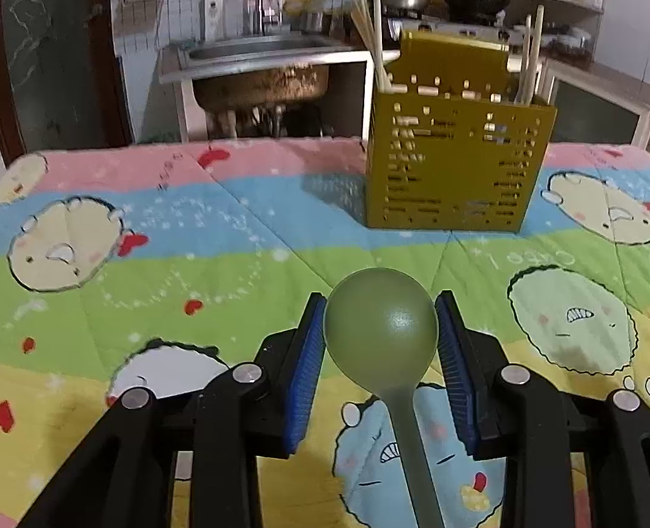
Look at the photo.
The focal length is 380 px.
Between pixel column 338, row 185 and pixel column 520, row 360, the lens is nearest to pixel column 520, row 360.
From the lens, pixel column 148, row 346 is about 9.3 inches away.
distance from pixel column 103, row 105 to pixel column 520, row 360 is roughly 64.2 inches
